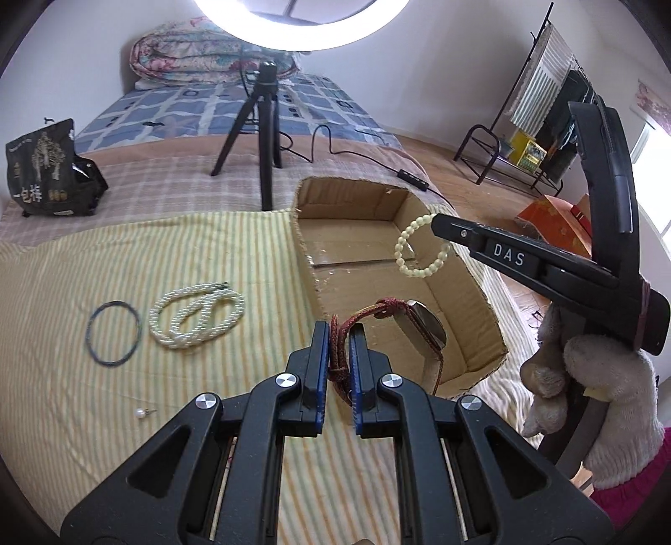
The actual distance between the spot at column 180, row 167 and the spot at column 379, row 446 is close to 46.1 centimetres.
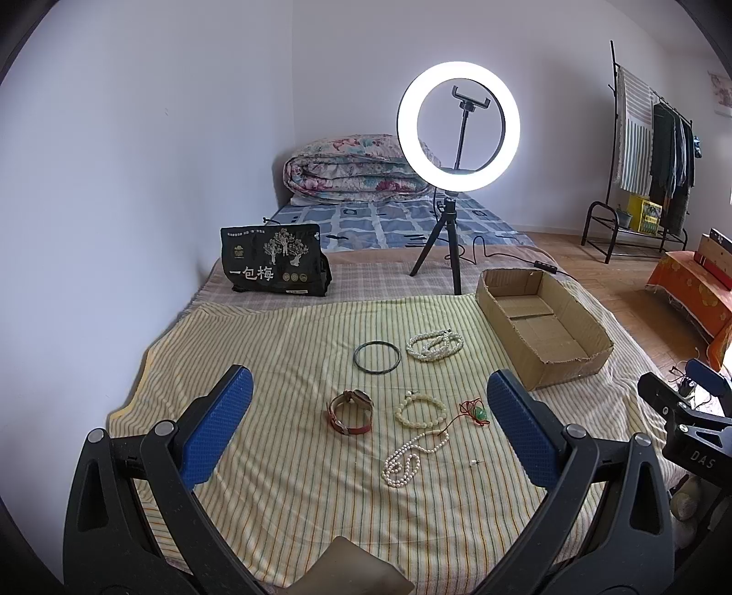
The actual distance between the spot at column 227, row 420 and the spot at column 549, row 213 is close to 235.7 centimetres.
